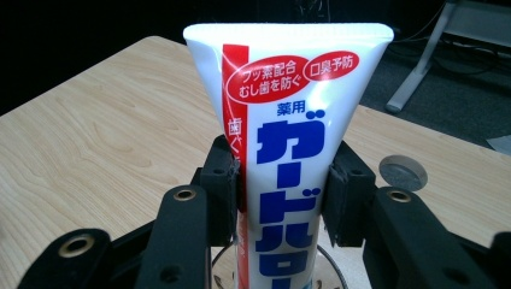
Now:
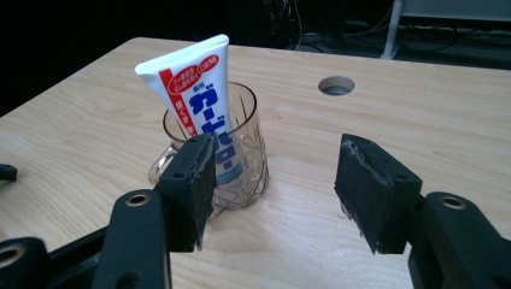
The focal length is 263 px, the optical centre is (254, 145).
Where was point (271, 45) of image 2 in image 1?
hidden
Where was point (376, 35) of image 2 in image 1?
[409, 46]
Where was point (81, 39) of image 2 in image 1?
[90, 18]
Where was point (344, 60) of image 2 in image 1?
[410, 130]
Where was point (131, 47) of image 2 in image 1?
[146, 49]
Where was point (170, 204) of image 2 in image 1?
on the gripper
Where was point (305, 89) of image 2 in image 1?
hidden
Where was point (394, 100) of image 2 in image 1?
[483, 217]
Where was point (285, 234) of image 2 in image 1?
out of view
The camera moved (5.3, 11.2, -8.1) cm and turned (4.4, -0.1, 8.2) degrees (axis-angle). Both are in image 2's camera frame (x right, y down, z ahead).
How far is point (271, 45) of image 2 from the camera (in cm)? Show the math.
Same point in image 1: hidden, so can't triangulate
Depth by eye ≈ 167.3 cm
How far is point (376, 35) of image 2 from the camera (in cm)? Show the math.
Same point in image 1: (409, 46)
Lens distortion: small
Corrected for the turn = (409, 46) rotated by (-4.4, 0.1, -8.2) degrees = (391, 48)
Disparity in x = 391 − 376 = 15 px
Pixels from centre = 391 − 254 = 137 px
Depth = (focal length × move right − pixels from centre × move ahead) / disparity = (263 × 5.3 − 137 × (-8.1)) / 15 = (1393.9 − (-1109.7)) / 15 = 2503.6 / 15 = 166.9 cm
